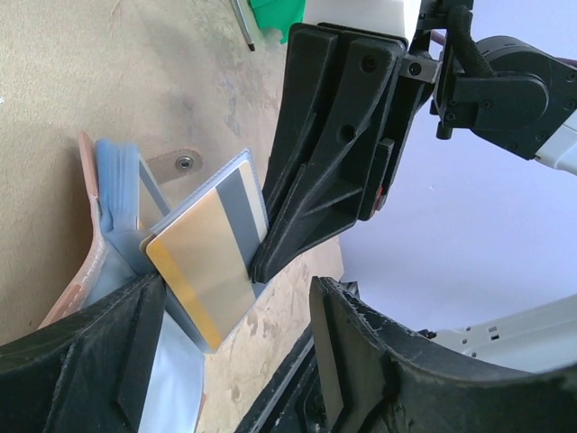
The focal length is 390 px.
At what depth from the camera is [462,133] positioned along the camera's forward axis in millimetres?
673

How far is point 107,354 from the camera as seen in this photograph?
8.8 cm

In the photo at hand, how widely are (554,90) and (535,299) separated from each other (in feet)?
1.765

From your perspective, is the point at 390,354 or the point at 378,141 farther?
the point at 378,141

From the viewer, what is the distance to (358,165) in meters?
0.218

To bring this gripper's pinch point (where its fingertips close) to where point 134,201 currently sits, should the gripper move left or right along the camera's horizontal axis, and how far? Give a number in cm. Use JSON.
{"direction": "left", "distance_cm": 4.1}

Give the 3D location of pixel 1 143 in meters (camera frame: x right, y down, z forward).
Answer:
(-0.123, -0.031, 0.155)

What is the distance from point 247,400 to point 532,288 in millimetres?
561

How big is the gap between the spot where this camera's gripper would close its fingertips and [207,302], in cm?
2.8

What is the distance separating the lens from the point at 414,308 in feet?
2.450

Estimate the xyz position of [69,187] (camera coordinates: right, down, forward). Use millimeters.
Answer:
(-110, -15, 186)

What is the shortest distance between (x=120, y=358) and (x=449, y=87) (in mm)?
246

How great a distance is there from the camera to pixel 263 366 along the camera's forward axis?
1.184 feet

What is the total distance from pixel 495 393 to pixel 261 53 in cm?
49.1

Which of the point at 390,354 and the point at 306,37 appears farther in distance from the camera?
the point at 306,37

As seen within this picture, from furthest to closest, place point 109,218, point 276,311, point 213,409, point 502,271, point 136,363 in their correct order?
point 502,271 > point 276,311 > point 213,409 > point 109,218 > point 136,363

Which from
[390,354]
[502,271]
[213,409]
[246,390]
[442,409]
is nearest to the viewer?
[442,409]

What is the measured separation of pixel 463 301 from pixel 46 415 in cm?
75.1

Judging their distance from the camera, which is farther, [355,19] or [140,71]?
[140,71]

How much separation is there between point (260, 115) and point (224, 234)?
312 mm

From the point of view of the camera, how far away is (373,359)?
76 millimetres

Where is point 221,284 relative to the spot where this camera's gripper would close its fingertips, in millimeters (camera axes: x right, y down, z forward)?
(-10, 5, 24)

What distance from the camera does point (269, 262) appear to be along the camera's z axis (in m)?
0.184

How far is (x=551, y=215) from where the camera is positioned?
0.650 metres

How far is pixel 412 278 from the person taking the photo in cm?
74.0

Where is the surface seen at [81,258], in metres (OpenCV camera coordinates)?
(-0.104, 0.021, 0.187)

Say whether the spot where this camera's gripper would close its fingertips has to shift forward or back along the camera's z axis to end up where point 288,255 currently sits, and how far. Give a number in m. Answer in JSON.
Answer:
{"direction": "forward", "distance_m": 0.054}
